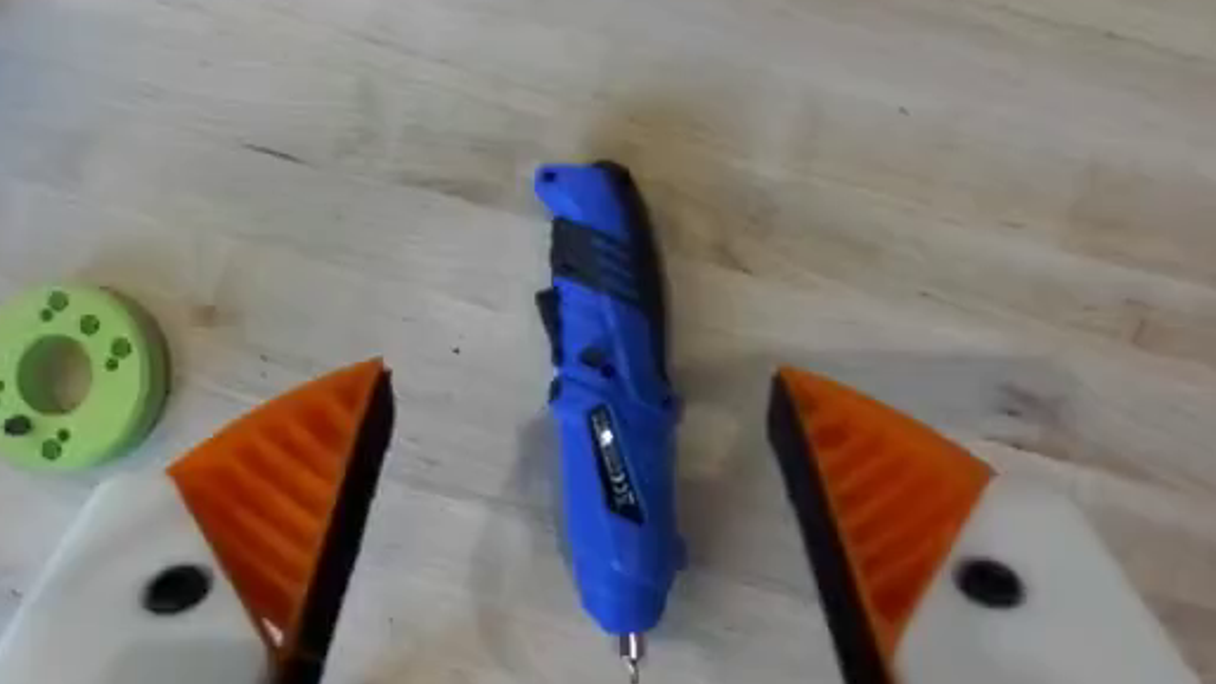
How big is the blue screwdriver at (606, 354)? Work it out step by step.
Physical span ≈ 21.1 cm
Endpoints: (584, 166), (643, 652)
Apparent span = √((643 - 584)² + (652 - 166)²) = 490 px
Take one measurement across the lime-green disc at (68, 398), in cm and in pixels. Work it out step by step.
Physical span ≈ 8.6 cm
Endpoints: (68, 285), (68, 469)
Apparent span = 469 - 285 = 184 px
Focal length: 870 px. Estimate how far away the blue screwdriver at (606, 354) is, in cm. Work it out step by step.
Distance = focal length · physical span / apparent span = 870 · 21.1 / 490 = 37.5 cm
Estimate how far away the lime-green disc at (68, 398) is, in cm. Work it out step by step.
Distance = focal length · physical span / apparent span = 870 · 8.6 / 184 = 40.7 cm
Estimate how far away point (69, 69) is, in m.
0.431
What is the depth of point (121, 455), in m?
0.415
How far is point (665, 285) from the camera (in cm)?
40.2
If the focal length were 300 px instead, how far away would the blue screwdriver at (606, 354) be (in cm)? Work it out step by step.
Distance = focal length · physical span / apparent span = 300 · 21.1 / 490 = 12.9 cm
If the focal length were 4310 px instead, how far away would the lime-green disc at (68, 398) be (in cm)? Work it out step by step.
Distance = focal length · physical span / apparent span = 4310 · 8.6 / 184 = 201.4 cm
